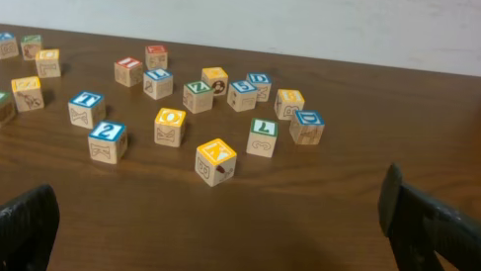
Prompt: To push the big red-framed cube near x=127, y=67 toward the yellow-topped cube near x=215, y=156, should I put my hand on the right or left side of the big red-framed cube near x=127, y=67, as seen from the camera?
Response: left

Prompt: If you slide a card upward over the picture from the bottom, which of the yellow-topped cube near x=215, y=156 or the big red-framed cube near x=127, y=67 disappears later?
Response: the big red-framed cube

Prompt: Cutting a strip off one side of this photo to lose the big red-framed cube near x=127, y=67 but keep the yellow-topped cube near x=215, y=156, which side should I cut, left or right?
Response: left

